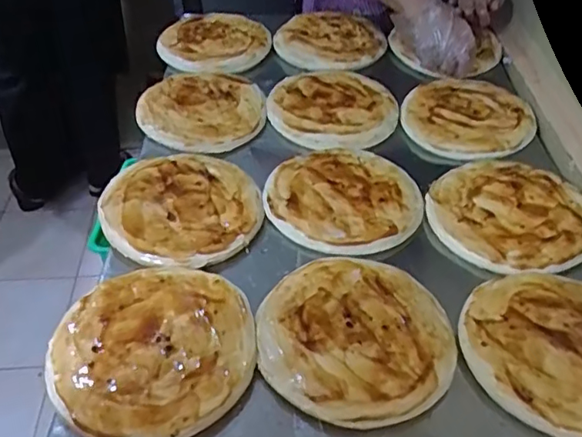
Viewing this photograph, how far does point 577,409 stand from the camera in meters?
0.512

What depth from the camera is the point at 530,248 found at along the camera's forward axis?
673mm

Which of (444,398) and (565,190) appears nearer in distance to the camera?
(444,398)

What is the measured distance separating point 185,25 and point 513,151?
0.605 meters

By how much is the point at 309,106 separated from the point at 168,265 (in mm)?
364

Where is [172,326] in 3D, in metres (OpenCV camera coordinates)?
(-0.123, 0.112, 0.580)

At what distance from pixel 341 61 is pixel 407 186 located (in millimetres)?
317

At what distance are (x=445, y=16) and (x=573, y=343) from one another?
0.541 metres

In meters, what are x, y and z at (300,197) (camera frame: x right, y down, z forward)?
(0.012, -0.027, 0.721)

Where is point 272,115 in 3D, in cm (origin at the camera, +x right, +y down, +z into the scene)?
(-2.8, -16.0, 86.3)

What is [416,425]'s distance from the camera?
52.4 centimetres

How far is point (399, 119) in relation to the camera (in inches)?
34.22

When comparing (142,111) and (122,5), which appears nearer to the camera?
(142,111)

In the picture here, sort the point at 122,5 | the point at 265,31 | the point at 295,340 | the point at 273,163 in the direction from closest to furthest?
1. the point at 295,340
2. the point at 273,163
3. the point at 265,31
4. the point at 122,5

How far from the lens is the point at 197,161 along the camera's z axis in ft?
2.571

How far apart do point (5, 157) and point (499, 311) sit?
2.035 meters

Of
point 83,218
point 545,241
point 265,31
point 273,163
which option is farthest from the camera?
point 83,218

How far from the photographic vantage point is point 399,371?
53.7 centimetres

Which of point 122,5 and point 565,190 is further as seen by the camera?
point 122,5

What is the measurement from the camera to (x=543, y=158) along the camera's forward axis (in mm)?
792

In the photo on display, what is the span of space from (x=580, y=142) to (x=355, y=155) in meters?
0.325

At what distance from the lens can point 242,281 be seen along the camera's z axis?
0.658 metres

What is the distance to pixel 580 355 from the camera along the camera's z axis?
559mm
